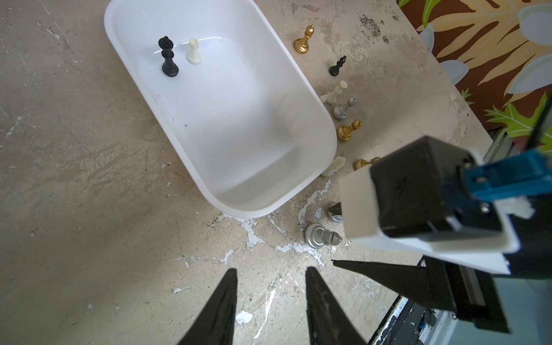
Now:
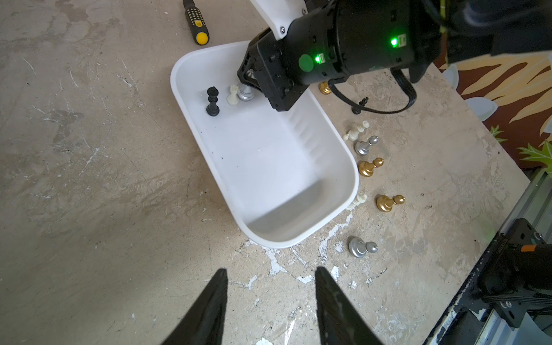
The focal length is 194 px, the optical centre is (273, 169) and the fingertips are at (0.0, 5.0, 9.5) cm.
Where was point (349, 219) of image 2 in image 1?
[327, 185]
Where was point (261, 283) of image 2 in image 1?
[238, 257]
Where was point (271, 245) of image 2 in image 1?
[246, 216]
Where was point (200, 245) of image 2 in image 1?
[166, 223]
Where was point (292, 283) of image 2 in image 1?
[271, 253]
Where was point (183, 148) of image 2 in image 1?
[136, 114]
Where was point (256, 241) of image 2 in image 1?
[231, 213]
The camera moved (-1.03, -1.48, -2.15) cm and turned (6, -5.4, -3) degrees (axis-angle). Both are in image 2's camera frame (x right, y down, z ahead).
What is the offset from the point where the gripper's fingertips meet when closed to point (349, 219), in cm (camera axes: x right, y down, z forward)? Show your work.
In image 1: (327, 185)
Lens distortion: small
Without the rotation = (327, 185) rotated by (-6, 5.4, 3) degrees = (347, 210)
Disparity in y = 210 - 219 = -9 px, too small to triangulate
Depth ≈ 28.9 cm
Right of the camera ≈ 11.3 cm
Down from the camera ≈ 7.1 cm
From the fingertips = (right, down, depth) - fingertips = (11.3, 7.1, 28.9) - (0.0, 5.0, 9.5) = (11.3, 2.1, 19.4) cm
Between the fingers? no
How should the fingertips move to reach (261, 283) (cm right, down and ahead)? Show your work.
In image 1: (238, 257)
Lens distortion: small
Without the rotation = (238, 257) rotated by (-6, 5.4, 3) degrees = (250, 280)
Disparity in x = 250 - 261 = -11 px
Pixels from centre = 250 - 273 = -23 px
Depth = (focal length × move right - pixels from centre × move ahead) / disparity = (194 × (-1.03) - (-23) × (-2.15)) / (-11) = (-199.82 - 49.45) / (-11) = -249.27 / (-11) = 22.7 cm
Right of the camera ≈ -1.4 cm
Down from the camera ≈ 12.6 cm
From the fingertips = (right, down, depth) - fingertips = (-1.4, 12.6, 22.7) - (0.0, 5.0, 9.5) = (-1.4, 7.6, 13.2) cm
Between the fingers? no
